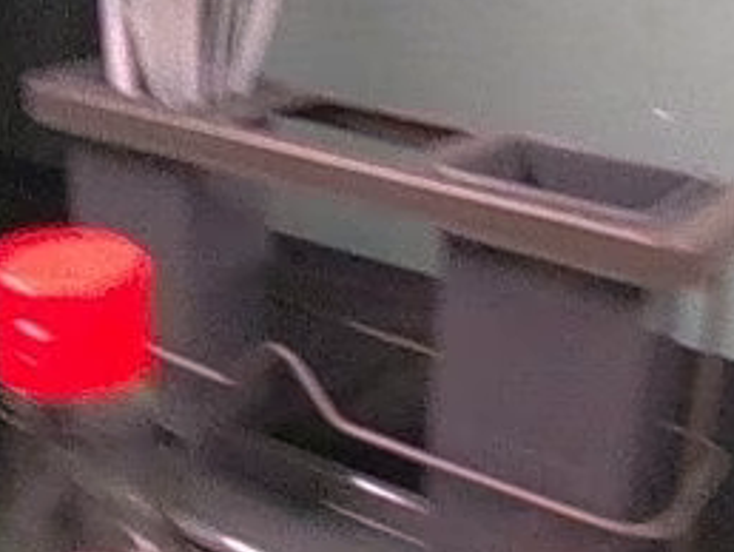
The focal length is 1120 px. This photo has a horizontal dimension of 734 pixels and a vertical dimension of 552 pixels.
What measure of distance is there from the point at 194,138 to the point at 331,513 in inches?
6.39

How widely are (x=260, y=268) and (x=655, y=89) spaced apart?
533mm

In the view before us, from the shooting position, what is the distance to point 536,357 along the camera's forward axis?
30.2 centimetres

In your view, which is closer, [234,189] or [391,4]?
[234,189]

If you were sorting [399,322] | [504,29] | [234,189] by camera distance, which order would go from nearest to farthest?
[234,189] < [399,322] < [504,29]

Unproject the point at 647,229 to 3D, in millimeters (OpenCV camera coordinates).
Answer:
(67, -11, 267)

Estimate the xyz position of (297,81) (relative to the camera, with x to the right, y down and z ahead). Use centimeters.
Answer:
(-6.3, -17.9, 101.9)

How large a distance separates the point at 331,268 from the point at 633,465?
36.8cm

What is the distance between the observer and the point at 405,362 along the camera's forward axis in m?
0.561

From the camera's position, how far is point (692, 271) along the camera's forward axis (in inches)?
10.37

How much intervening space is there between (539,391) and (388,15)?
0.691 meters

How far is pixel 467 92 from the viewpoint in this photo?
3.057 feet

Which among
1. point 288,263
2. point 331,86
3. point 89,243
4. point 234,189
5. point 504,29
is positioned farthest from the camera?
point 331,86

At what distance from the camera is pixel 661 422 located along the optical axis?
0.319m

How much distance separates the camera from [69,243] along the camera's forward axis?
0.715 feet

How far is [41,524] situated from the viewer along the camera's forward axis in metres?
0.214

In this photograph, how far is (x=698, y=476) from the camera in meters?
0.319

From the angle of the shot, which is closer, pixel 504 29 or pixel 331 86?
pixel 504 29

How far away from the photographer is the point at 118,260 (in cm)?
21.2

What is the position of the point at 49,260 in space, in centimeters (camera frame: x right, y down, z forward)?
(-5.9, -0.3, 21.1)

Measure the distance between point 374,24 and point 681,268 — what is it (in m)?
0.731

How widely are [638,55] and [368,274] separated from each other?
1.073 feet

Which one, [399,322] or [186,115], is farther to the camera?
[399,322]
